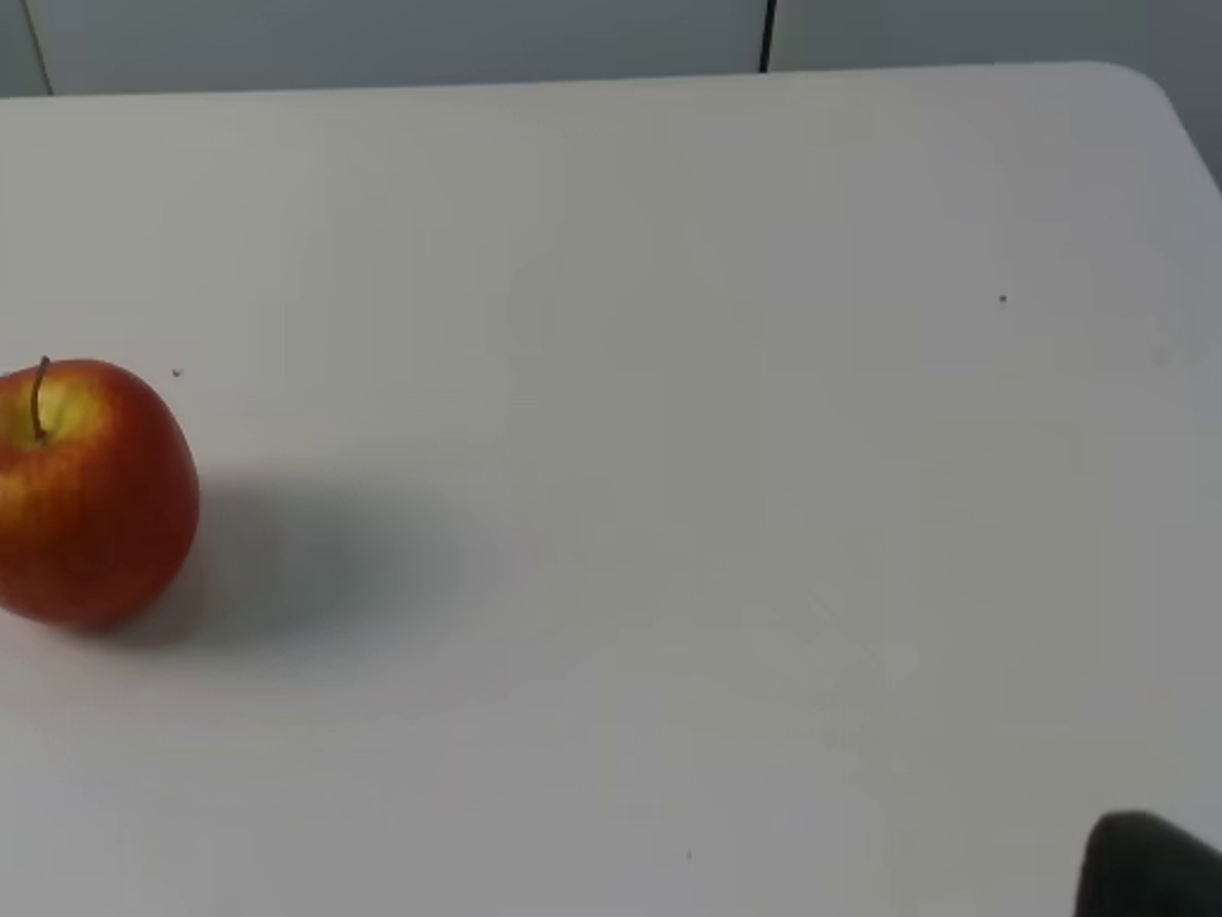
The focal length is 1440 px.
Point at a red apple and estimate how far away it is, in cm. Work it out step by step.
Position in the image: (65, 496)
Edge pixels: (7, 376), (129, 619)
Apparent size = √((129 - 7)² + (619 - 376)²) = 272 px
Actual size ≈ 8.4 cm
Distance = focal length · actual size / apparent size = 1440 · 8.4 / 272 = 44.5 cm
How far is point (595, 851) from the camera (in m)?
0.414
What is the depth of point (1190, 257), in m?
0.571
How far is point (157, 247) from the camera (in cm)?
59.0
